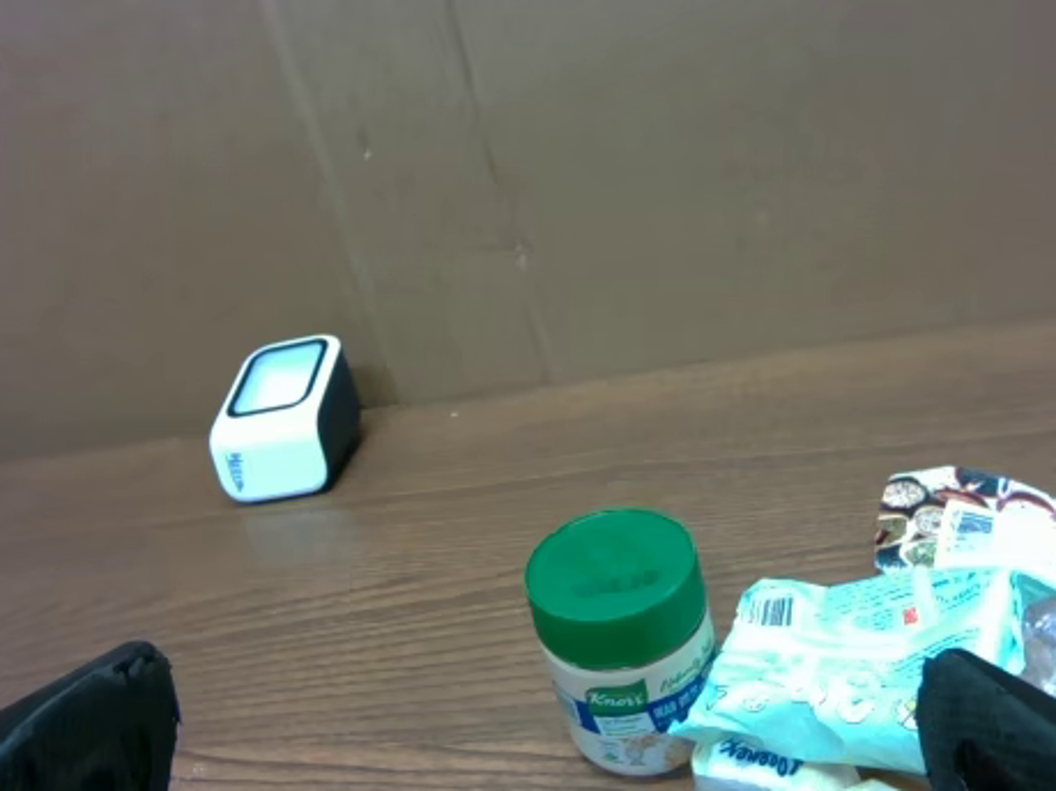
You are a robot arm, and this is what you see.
Input: If a crop box centered on the packet seen at (808, 693) were slid until it was centered on the green-lidded jar, would it slide right or left?
Output: Left
Input: With the camera looking straight north, which compass direction, west or east, leads from the packet seen at (808, 693) toward the green-lidded jar?
Output: West
